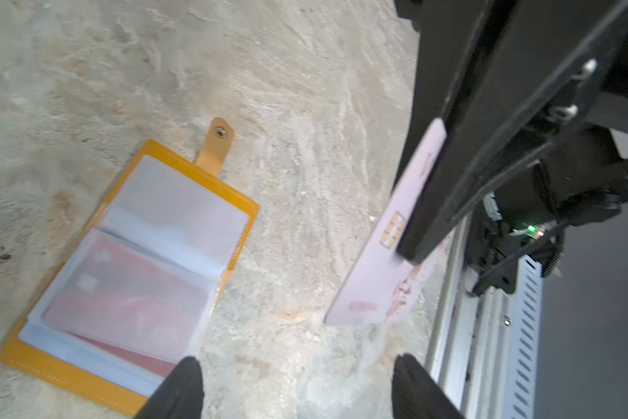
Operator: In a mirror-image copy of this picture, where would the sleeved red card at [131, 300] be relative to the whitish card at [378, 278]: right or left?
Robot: Right.
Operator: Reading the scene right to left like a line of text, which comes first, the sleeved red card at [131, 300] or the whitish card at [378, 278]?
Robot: The whitish card.
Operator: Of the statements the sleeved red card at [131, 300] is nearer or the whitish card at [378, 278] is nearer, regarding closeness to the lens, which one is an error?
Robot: The sleeved red card is nearer.
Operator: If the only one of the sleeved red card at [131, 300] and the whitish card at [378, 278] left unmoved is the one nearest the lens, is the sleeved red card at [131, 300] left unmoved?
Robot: No.
